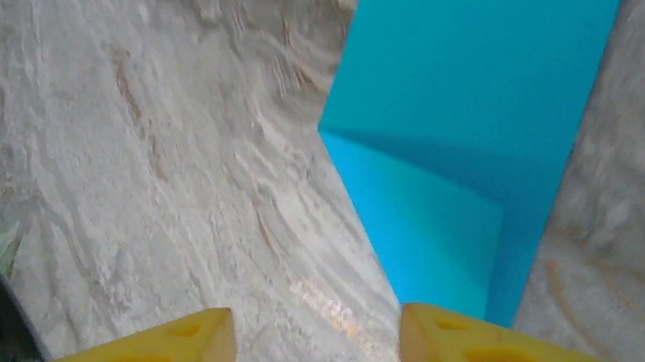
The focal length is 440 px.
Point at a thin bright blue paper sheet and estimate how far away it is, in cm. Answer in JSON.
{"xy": [484, 19], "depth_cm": 17.0}
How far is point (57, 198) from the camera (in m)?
0.338
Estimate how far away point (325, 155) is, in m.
0.210
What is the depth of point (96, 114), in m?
0.322
